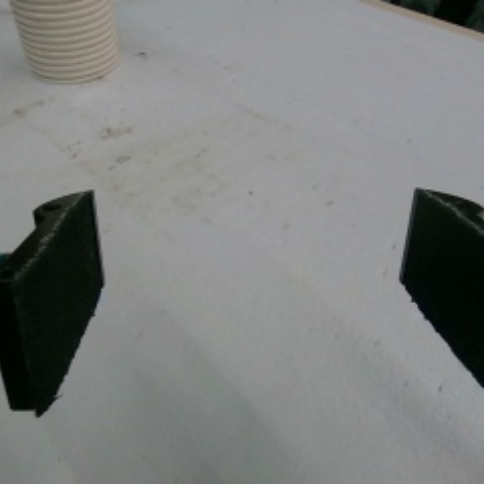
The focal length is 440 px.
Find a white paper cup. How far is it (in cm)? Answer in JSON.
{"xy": [67, 35], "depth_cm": 31.1}
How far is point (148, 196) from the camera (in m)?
0.247
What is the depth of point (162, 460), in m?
0.154
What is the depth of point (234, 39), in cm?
38.8
